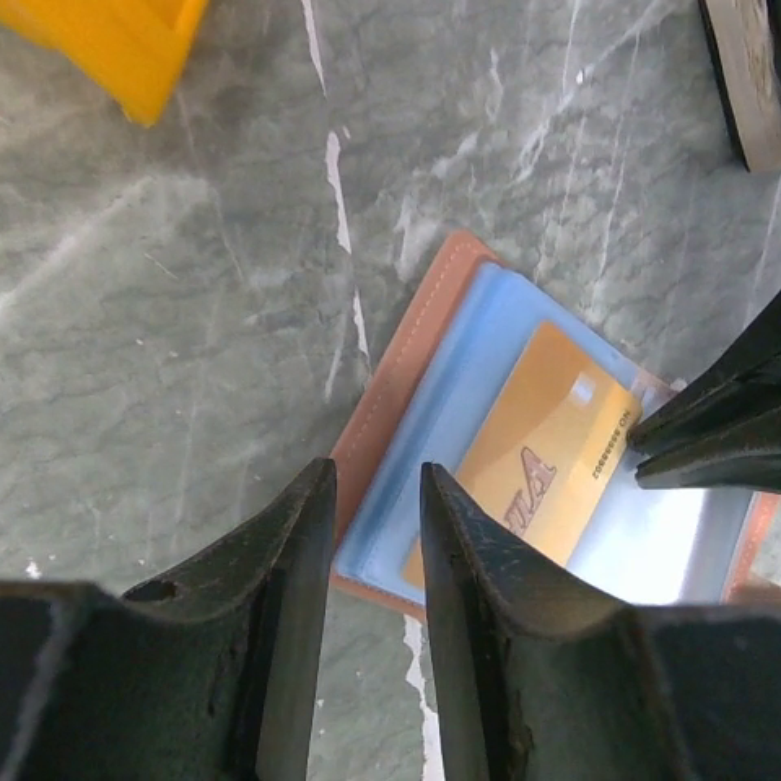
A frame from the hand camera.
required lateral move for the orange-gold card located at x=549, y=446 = right
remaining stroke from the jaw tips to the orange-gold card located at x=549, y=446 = 31 mm
